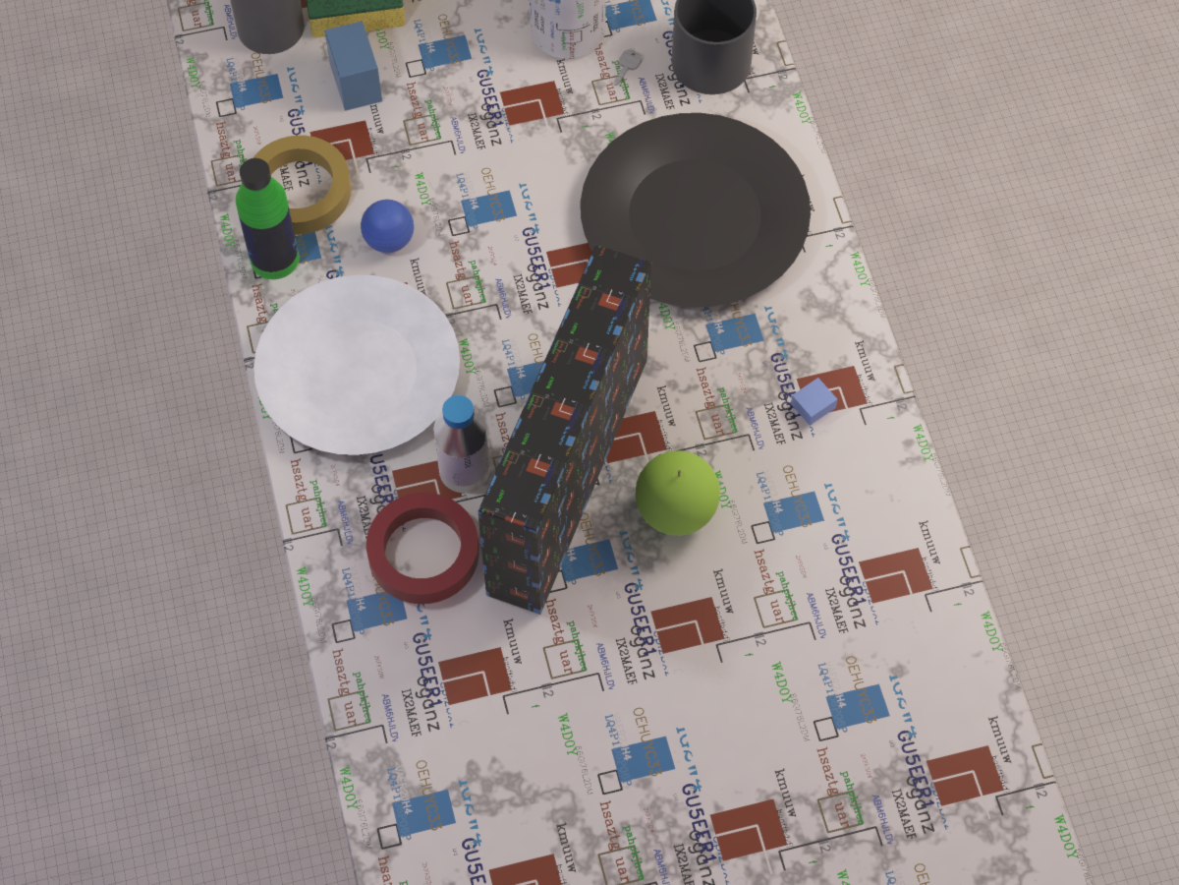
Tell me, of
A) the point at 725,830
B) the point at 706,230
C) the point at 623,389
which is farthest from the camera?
the point at 706,230

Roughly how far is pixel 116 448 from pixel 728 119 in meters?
1.036

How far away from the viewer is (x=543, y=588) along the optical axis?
7.195 feet

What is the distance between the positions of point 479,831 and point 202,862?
2.548ft

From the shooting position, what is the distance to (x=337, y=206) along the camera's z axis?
2.417m

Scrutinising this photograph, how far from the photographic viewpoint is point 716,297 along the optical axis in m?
2.373

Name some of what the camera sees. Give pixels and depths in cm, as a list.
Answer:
- key (628, 63): 252.3 cm

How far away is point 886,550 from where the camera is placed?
88.92 inches

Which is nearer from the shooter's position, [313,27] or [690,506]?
[690,506]

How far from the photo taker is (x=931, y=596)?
223.6 centimetres

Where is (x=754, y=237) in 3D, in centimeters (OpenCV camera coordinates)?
(17.4, -21.7, 241.9)

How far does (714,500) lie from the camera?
2.223 m

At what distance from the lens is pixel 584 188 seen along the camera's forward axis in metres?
2.432

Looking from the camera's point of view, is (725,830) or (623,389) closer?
(725,830)

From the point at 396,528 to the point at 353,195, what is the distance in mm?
398

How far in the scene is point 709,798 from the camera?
7.028ft

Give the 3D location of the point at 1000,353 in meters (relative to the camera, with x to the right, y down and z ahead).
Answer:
(0.561, -0.121, 3.119)

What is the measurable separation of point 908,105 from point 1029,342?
0.417 m
